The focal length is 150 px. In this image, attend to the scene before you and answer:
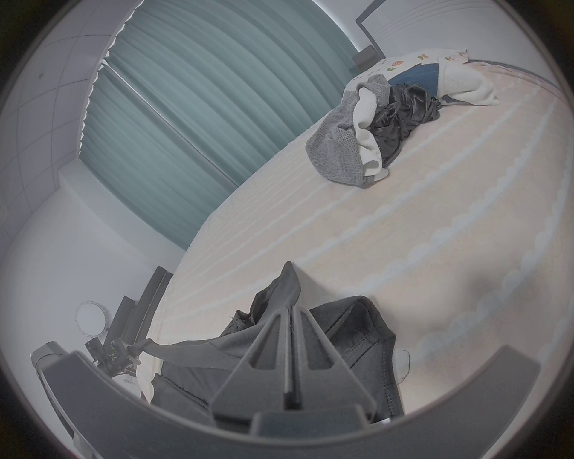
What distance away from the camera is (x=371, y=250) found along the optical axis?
0.165m

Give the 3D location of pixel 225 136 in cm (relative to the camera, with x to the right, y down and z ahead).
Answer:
(-58.4, -88.4, 128.4)

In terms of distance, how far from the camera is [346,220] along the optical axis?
8.67 inches

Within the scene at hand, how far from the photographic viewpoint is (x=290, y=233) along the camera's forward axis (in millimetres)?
296

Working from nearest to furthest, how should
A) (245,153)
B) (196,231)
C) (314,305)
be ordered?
(314,305) → (245,153) → (196,231)

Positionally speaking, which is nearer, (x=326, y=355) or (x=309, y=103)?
(x=326, y=355)

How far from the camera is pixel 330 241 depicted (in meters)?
0.216

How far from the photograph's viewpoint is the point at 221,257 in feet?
1.559

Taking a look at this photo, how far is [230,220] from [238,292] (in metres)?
0.468

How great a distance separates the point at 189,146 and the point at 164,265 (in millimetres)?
1762

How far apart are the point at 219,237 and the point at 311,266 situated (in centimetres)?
55.6

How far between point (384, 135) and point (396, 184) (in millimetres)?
91

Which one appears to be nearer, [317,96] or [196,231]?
[317,96]

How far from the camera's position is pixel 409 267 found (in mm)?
123

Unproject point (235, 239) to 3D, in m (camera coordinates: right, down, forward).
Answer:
(-0.165, 0.032, 0.487)

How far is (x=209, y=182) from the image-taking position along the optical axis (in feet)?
5.216

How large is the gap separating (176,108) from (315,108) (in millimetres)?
1317

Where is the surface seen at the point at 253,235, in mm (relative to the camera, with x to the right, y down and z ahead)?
(-88, 17, 404)

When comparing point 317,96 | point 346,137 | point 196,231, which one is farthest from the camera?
point 196,231

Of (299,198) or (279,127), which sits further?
(279,127)

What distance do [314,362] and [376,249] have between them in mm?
146

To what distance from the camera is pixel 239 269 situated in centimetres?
34.5

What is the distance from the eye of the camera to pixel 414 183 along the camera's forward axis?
168 millimetres
